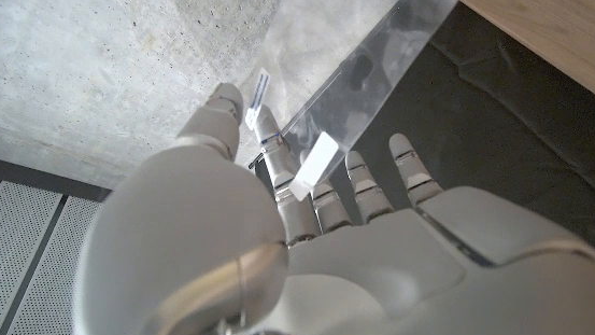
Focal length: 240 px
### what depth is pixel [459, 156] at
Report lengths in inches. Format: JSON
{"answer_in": 18.9}

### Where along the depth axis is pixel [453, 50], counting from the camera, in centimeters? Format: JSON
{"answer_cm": 58.2}

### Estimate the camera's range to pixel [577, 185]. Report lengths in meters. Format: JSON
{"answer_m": 0.354}

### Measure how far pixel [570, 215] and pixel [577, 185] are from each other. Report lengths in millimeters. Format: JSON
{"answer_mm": 46}

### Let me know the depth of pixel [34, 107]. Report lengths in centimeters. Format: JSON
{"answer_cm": 88.6}

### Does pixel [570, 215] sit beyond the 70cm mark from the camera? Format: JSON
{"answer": false}

